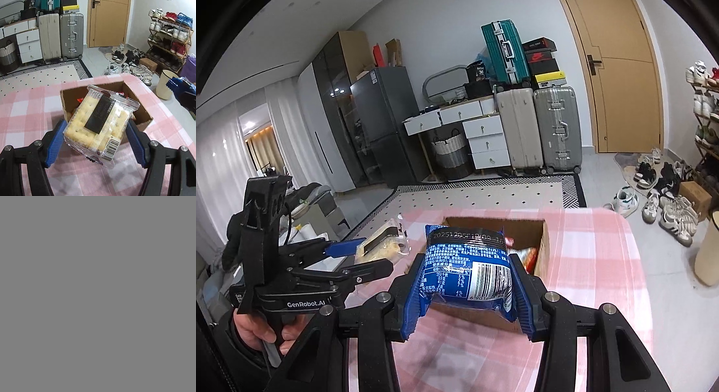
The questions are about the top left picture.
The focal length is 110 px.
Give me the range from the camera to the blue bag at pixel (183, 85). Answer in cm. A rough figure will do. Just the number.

12

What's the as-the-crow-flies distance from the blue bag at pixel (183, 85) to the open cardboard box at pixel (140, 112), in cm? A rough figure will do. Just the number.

19

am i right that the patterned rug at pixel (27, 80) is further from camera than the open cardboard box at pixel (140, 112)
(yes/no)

Yes.

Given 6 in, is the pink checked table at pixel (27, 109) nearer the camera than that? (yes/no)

No.

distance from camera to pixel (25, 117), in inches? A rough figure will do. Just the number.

13

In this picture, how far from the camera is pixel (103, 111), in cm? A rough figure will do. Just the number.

12

